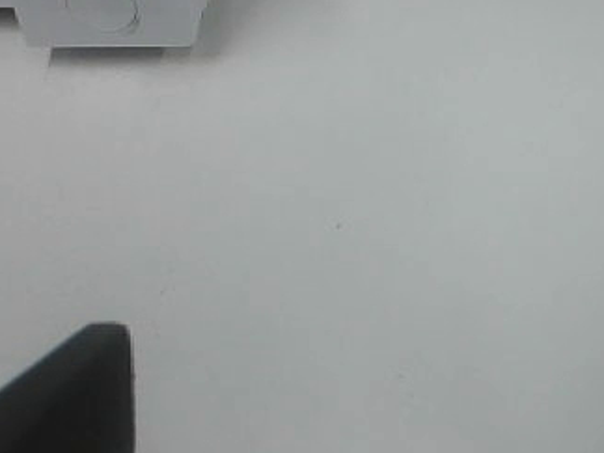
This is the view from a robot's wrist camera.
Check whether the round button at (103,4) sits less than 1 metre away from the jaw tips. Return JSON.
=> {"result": true}
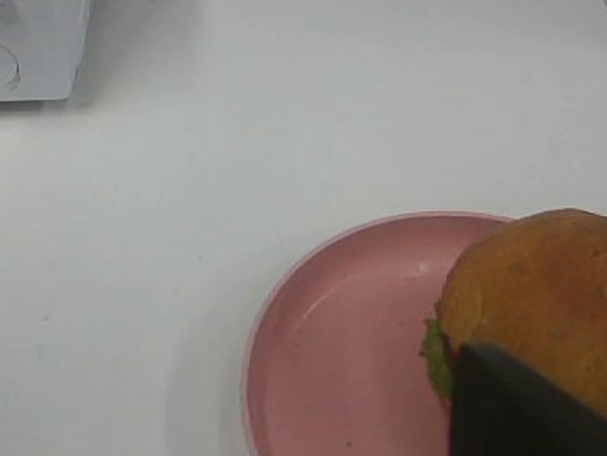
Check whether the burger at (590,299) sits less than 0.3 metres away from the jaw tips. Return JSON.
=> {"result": true}
